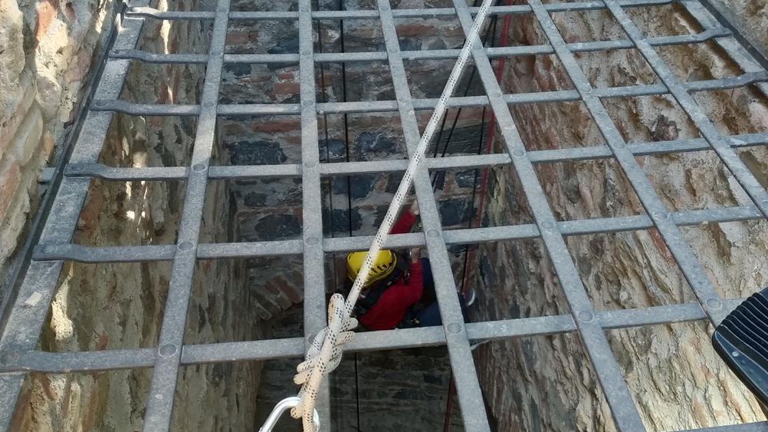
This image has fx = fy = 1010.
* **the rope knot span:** 0.14 meters
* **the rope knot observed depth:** 1.06 meters
